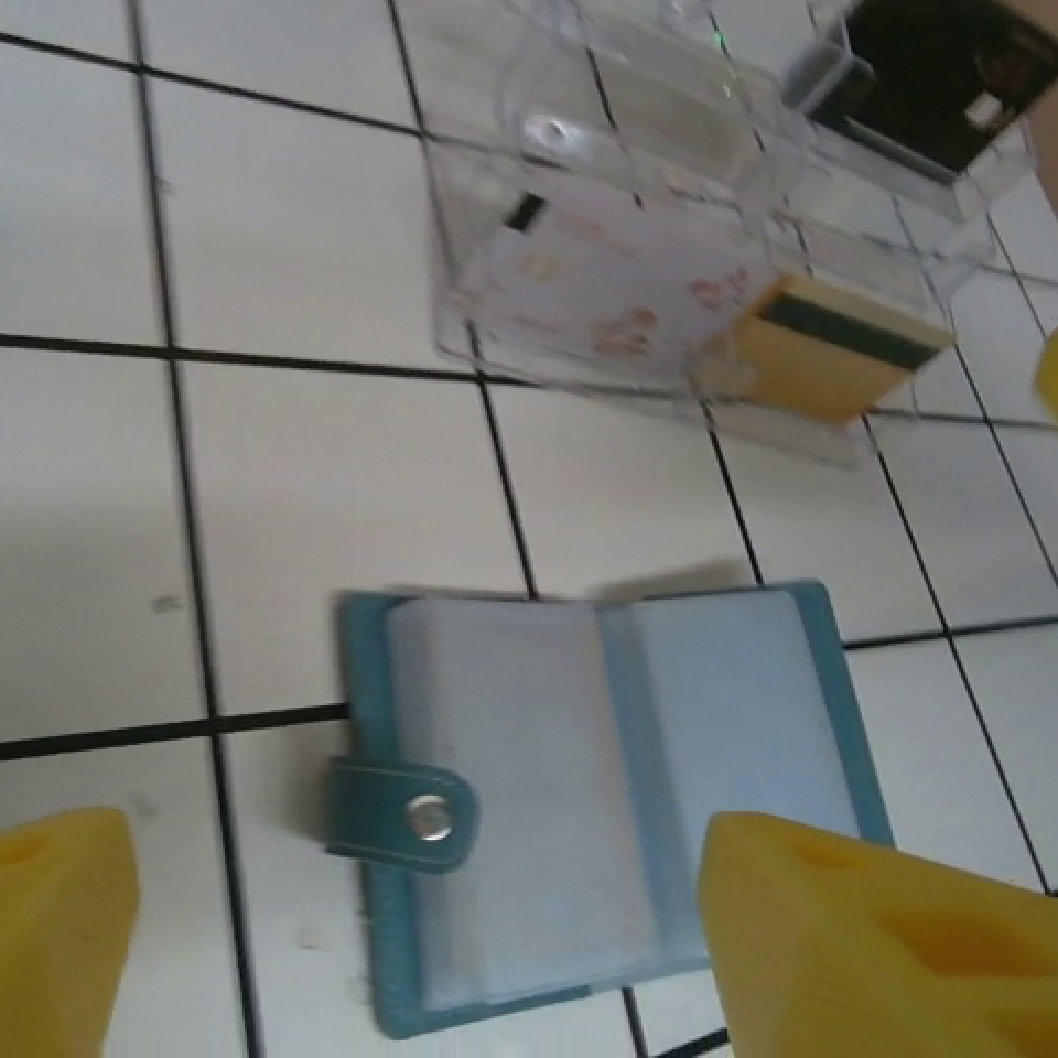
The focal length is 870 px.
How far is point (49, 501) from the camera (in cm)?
20.5
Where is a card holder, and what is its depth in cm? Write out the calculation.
Position in the image: (609, 781)
Opposite edges: (555, 603), (641, 981)
Span in the image = √((641 - 555)² + (981 - 603)²) = 388 px
True span ≈ 10.0 cm
Depth = focal length × true span / span in the image = 870 × 10.0 / 388 = 22.4 cm
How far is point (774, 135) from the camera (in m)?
0.300
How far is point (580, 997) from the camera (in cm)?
21.8
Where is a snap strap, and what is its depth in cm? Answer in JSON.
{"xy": [411, 818], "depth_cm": 18.7}
